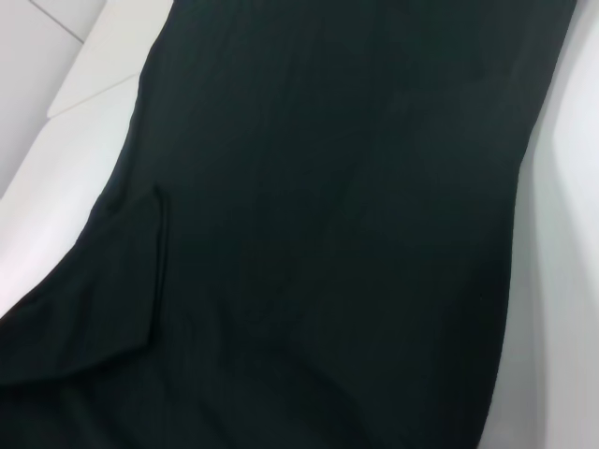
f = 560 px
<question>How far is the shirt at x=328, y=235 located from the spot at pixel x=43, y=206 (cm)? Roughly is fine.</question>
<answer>I'd say 50 cm.</answer>
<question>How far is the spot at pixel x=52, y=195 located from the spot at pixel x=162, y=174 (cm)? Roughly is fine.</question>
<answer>I'd say 26 cm.</answer>
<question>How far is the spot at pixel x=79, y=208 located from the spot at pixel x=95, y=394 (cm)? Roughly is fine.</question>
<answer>I'd say 27 cm.</answer>
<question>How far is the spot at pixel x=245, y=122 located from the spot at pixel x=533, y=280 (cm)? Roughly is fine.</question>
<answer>I'd say 29 cm.</answer>
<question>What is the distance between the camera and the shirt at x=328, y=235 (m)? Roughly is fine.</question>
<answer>Maybe 0.36 m.</answer>
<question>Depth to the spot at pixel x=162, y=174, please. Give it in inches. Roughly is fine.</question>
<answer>I'd say 21 in.</answer>
